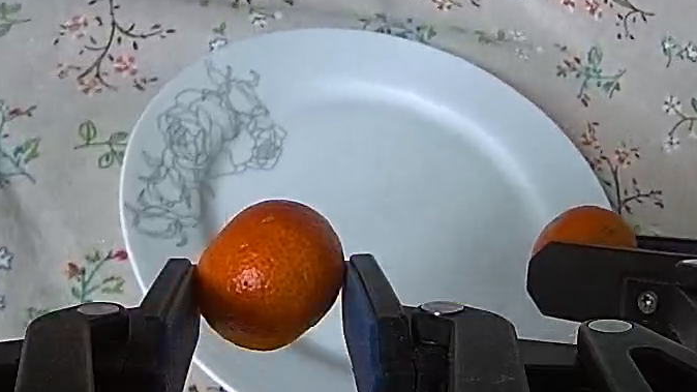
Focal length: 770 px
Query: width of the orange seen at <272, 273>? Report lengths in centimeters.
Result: roughly 3.0 centimeters
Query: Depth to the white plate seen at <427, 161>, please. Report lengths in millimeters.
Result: Estimated at 331 millimeters.
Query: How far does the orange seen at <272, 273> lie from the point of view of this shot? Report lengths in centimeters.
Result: Looks like 14.2 centimeters.
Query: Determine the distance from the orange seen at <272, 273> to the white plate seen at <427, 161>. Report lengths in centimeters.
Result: Looks like 20.0 centimeters.
